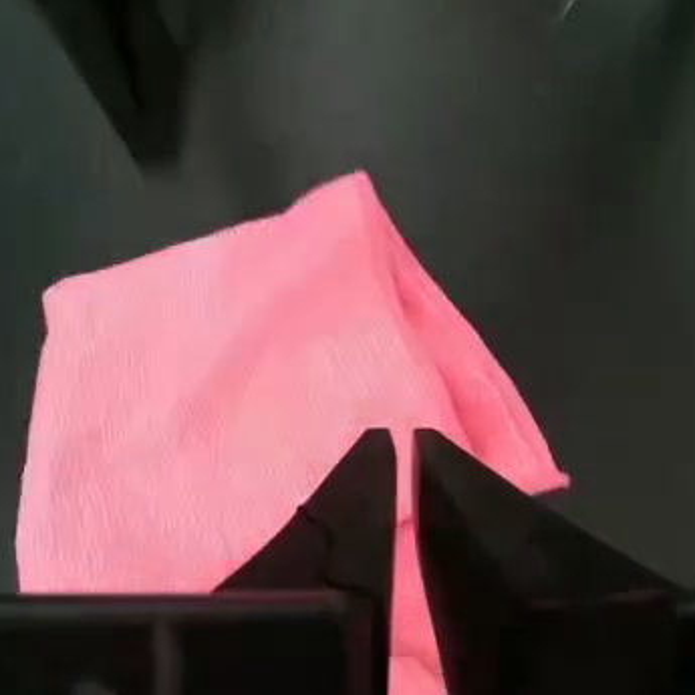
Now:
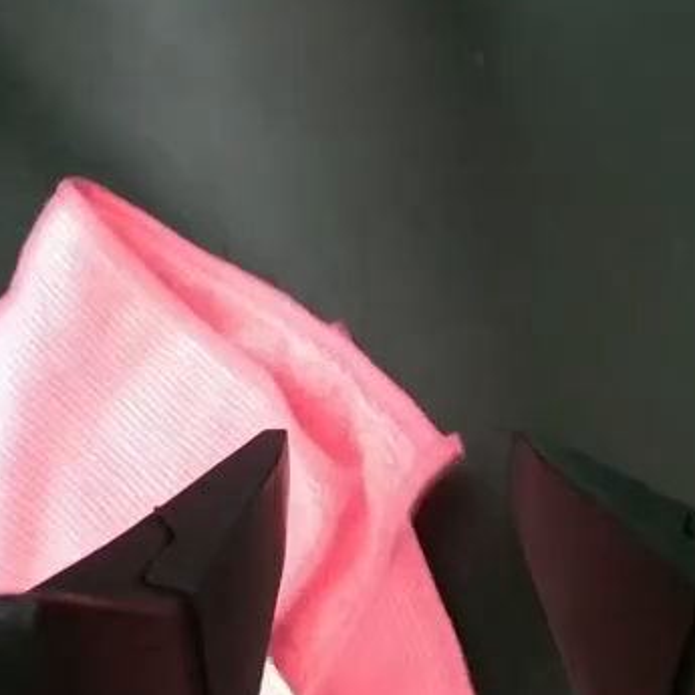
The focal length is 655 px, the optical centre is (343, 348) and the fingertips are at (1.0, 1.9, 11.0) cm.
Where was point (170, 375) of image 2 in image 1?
[371, 336]
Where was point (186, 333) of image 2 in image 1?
[390, 312]
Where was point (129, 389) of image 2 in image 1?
[339, 329]
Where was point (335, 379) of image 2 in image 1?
[491, 398]
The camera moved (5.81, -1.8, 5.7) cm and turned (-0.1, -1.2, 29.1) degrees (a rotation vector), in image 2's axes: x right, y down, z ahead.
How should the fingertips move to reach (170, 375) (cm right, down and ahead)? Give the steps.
In image 1: (371, 336)
Lens distortion: small
Without the rotation = (371, 336) rotated by (0.1, 1.2, -29.1) degrees = (375, 319)
Parallax in x = 375 - 170 = 205 px
Pixels from centre = 375 - 343 = 32 px
Depth = (focal length · move right - pixels from centre · move ahead) / parallax = (655 · 5.81 - 32 · 5.7) / 205 = (3805.55 - 182.4) / 205 = 3623.15 / 205 = 17.7 cm
Right of the camera = (x - centre x) · depth / focal length = (170 - 343) · 17.7 / 655 = -4.7 cm
Down from the camera = (y - centre y) · depth / focal length = (375 - 348) · 17.7 / 655 = 0.7 cm
Offset = (right, down, depth) - fingertips = (-4.7, 0.7, 17.7) - (1.0, 1.9, 11.0) = (-5.7, -1.2, 6.7) cm
Between the fingers? no
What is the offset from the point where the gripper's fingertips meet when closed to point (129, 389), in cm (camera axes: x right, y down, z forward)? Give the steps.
In image 1: (339, 329)
Lens distortion: small
Without the rotation = (339, 329) rotated by (0.1, 1.2, -29.1) degrees = (343, 329)
Parallax in x = 343 - 129 = 214 px
Pixels from centre = 343 - 343 = 0 px
Depth = (focal length · move right - pixels from centre · move ahead) / parallax = (655 · 5.81 - 0 · 5.7) / 214 = (3805.55 - 0) / 214 = 3805.55 / 214 = 17.8 cm
Right of the camera = (x - centre x) · depth / focal length = (129 - 343) · 17.8 / 655 = -5.8 cm
Down from the camera = (y - centre y) · depth / focal length = (389 - 348) · 17.8 / 655 = 1.1 cm
Offset = (right, down, depth) - fingertips = (-5.8, 1.1, 17.8) - (1.0, 1.9, 11.0) = (-6.8, -0.8, 6.8) cm
Between the fingers? no
